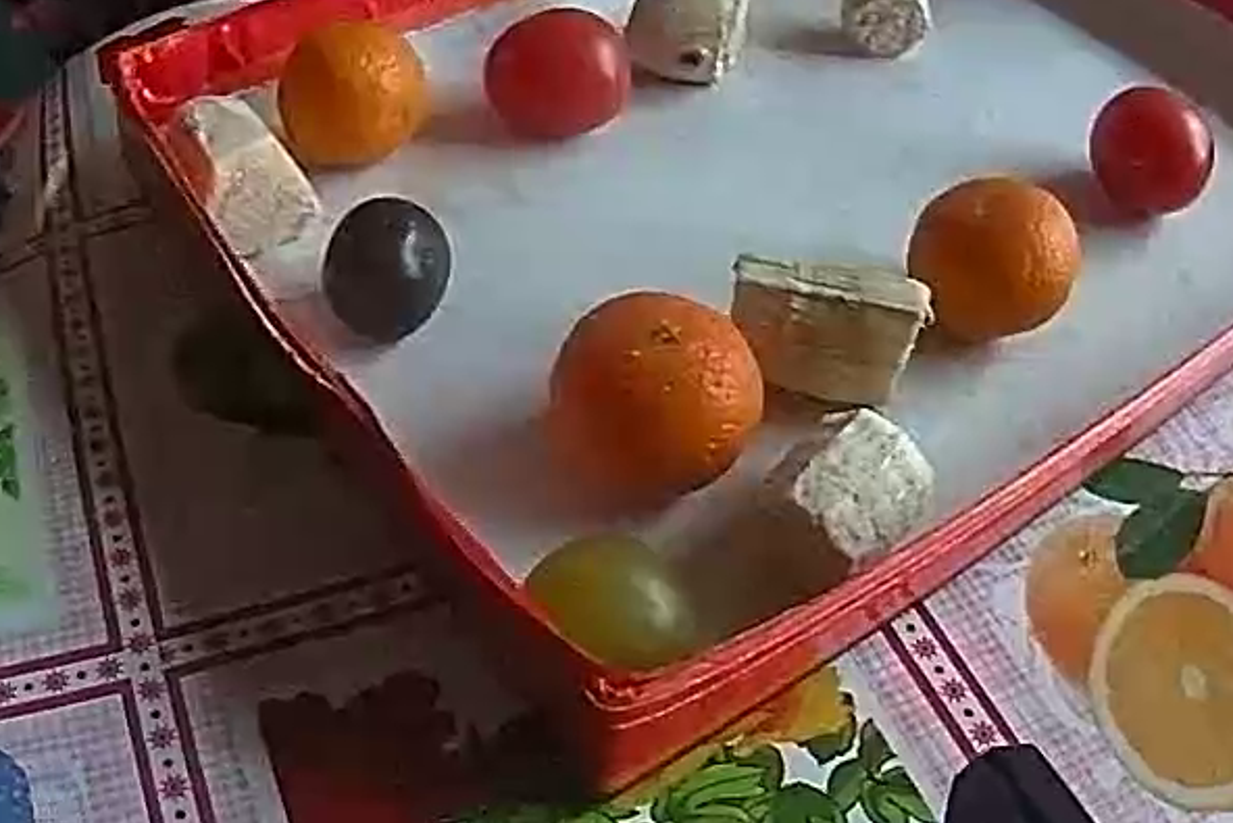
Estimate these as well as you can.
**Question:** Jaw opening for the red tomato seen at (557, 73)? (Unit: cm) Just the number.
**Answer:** 3.4

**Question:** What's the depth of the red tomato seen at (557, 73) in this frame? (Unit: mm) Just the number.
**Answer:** 288

